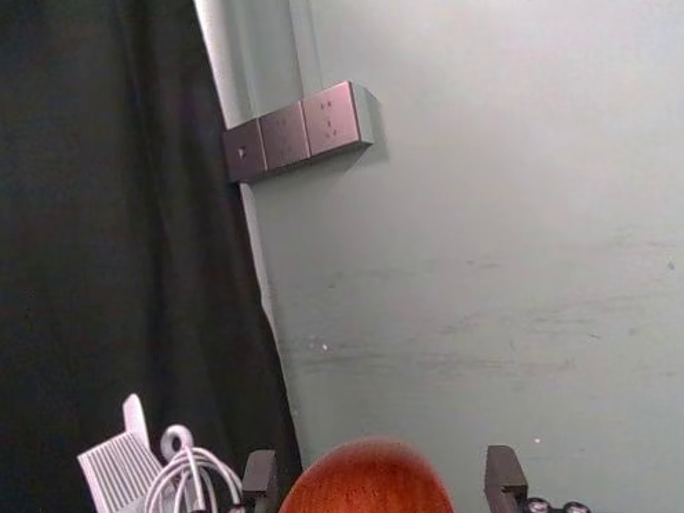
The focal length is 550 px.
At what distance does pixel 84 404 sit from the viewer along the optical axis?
2.558 ft

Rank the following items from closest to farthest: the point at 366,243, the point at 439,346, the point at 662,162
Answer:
the point at 662,162 → the point at 439,346 → the point at 366,243

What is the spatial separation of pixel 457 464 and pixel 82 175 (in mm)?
684

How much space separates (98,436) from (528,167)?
0.706 metres

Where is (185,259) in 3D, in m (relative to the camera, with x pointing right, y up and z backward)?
(-0.250, -0.006, -0.870)

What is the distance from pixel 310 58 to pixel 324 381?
0.509m

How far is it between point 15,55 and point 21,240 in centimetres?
25.9

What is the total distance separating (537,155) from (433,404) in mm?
371

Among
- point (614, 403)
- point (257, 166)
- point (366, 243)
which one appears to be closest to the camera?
point (614, 403)

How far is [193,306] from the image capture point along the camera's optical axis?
87.2cm

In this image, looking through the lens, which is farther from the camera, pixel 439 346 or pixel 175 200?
pixel 175 200

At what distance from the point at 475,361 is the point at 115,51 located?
2.320ft

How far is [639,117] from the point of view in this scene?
0.596m

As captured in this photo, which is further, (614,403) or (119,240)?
(119,240)

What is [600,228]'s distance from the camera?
0.630 m

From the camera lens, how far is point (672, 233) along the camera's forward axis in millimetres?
589

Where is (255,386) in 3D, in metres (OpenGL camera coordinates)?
(-0.141, -0.214, -0.888)

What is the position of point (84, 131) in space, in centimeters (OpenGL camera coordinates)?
(-38.0, 18.4, -80.2)

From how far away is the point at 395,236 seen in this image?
2.572 feet

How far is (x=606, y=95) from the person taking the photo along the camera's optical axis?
612 millimetres

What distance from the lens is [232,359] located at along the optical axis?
34.95 inches

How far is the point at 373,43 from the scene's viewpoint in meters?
0.769

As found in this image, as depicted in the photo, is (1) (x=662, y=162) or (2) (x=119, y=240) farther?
(2) (x=119, y=240)
